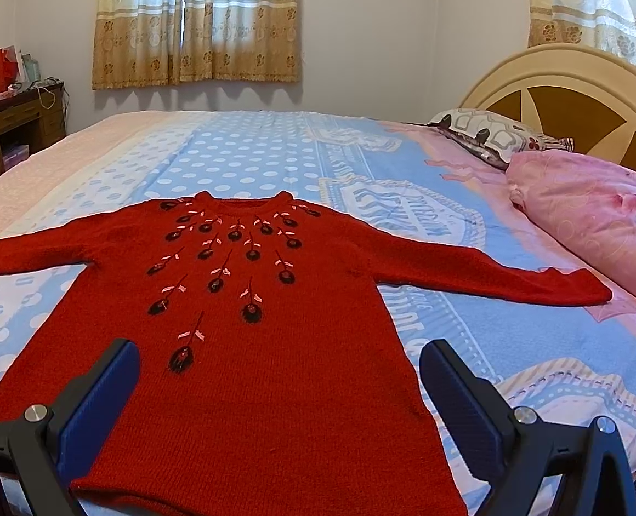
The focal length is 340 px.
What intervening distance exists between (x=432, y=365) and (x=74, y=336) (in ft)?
1.002

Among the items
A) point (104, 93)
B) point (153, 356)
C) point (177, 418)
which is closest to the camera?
point (177, 418)

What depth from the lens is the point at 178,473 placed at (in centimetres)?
15.9

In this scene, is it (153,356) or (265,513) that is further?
(153,356)

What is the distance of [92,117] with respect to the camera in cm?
194.3

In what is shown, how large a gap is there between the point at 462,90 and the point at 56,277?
2.048 metres

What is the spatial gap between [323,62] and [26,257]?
6.997ft

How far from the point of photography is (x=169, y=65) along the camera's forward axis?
1.814 meters

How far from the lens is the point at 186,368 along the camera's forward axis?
246mm

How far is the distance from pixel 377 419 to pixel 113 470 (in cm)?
17.8

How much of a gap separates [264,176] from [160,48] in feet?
6.057

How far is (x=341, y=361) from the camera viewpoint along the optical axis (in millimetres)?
270

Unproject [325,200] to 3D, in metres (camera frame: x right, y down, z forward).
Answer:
(0.015, -0.104, 0.603)

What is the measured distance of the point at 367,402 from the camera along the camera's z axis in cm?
23.1

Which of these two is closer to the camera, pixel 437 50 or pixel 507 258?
pixel 507 258

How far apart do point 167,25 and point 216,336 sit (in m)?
2.276

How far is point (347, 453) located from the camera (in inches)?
7.51

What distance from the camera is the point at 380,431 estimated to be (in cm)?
20.6

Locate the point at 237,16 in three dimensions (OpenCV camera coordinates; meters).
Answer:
(-0.472, -1.550, 1.714)

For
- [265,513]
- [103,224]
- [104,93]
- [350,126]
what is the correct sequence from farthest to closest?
[104,93]
[350,126]
[103,224]
[265,513]

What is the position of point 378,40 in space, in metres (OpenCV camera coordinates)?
(0.449, -1.444, 1.898)

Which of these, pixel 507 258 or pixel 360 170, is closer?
pixel 507 258

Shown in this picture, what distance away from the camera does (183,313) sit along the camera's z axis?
0.309m
